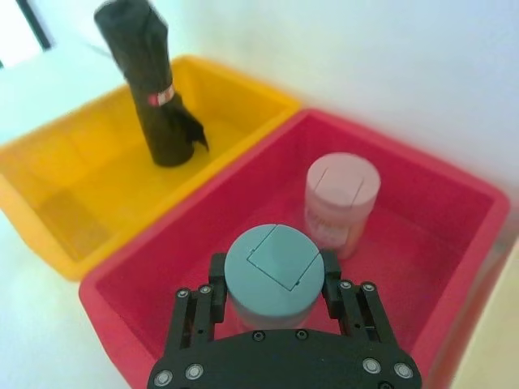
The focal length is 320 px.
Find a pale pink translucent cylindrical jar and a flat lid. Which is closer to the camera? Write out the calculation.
Pale pink translucent cylindrical jar: pixel (342, 203), depth: about 20.7 cm
Flat lid: pixel (271, 272), depth: about 14.6 cm
Compare the depths: 14.6 < 20.7
Answer: flat lid
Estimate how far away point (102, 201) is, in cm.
32.2
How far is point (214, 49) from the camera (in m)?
0.371
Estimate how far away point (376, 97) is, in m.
0.278
